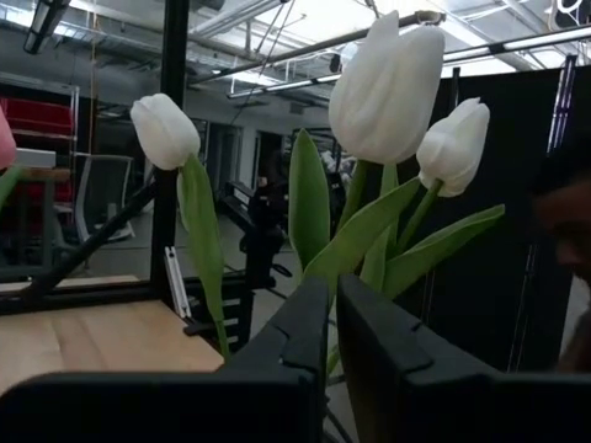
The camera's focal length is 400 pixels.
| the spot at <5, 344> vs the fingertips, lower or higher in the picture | lower |
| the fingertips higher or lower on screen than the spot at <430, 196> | lower |
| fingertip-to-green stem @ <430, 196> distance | 108 millimetres |
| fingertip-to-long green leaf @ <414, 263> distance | 96 millimetres |
